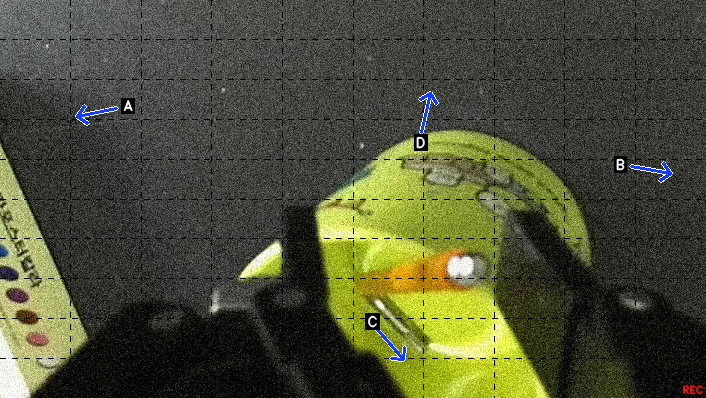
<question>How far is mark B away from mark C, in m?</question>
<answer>0.102</answer>
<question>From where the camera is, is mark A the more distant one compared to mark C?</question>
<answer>Yep</answer>
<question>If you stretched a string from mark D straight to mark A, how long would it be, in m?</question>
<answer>0.149</answer>
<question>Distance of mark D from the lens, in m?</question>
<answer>0.278</answer>
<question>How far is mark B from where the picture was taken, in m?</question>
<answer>0.263</answer>
